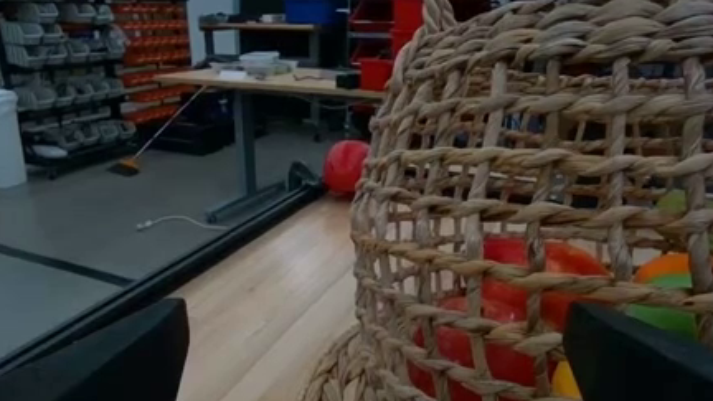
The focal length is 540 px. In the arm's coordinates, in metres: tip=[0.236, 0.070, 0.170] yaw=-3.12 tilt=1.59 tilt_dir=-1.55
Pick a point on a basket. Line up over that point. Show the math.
Basket: at (596, 114)
Where the gripper would land: below the image
Gap right in the image ≈ 0.076 m
Gap up in the image ≈ 0.084 m
Image right, in the arm's axes = (cos(yaw), sin(yaw)) = (cos(-3.12), sin(-3.12)) = (-1.000, -0.022)
Image up, in the arm's axes = (-sin(yaw), cos(yaw)) = (0.022, -1.000)
Move = gap right * image right + gap up * image up = 0.076 * (-1.000, -0.022) + 0.084 * (0.022, -1.000) = (-0.074, -0.086) m
New position = tip + move = (0.236, 0.070) + (-0.074, -0.086) = (0.162, -0.016) m
Length of the move = sqrt((-0.074)^2 + (-0.086)^2) = 0.113 m
Lined up to begin with (within 0.02 m)? 0.113 >= 0.02, so no
